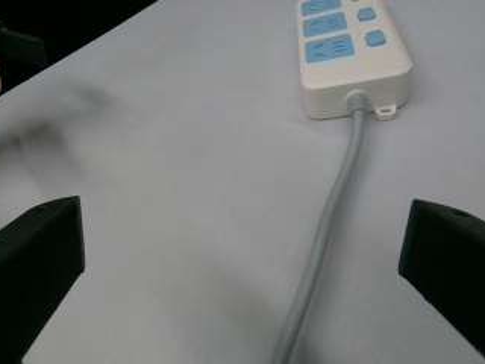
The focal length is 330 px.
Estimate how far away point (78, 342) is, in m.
0.188
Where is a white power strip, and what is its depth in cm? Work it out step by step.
Pixel: (353, 56)
Endpoints: (300, 59), (409, 59)
Size in pixels = 409 - 300 = 109 px
Actual size ~ 7.3 cm
Depth = focal length * actual size / size in pixels = 330 * 7.3 / 109 = 22.1 cm
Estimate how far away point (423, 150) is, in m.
0.196
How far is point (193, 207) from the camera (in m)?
0.228
